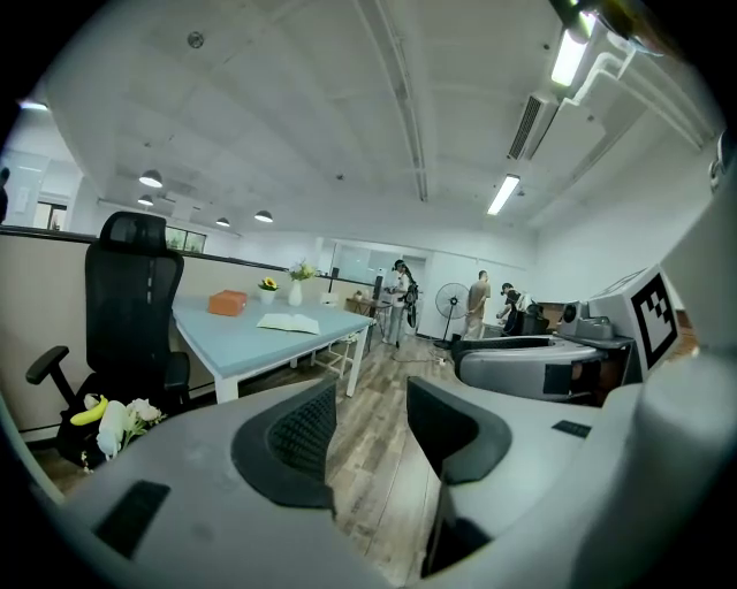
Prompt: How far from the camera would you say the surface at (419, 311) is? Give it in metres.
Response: I'd estimate 3.981 m.

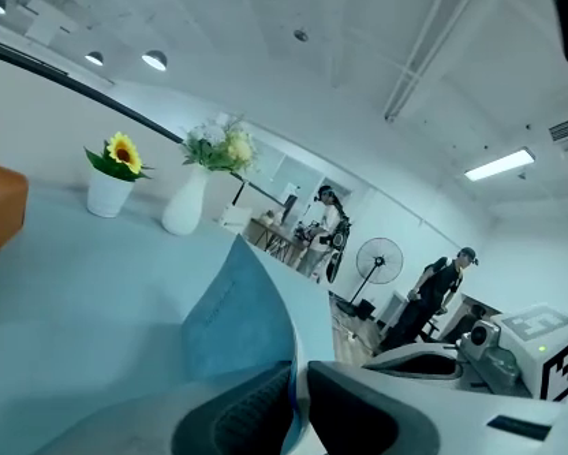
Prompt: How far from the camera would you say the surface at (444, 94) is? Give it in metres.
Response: I'd estimate 2.197 m.

